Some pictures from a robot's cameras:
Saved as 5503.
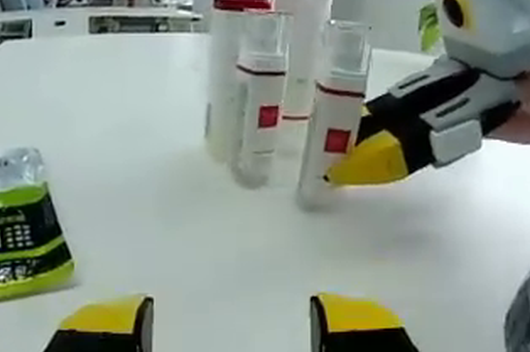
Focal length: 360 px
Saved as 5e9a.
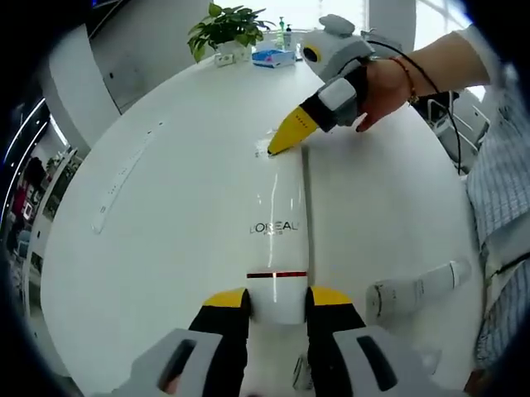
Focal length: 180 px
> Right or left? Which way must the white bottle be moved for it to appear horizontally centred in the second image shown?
left
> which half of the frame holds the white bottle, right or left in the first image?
right
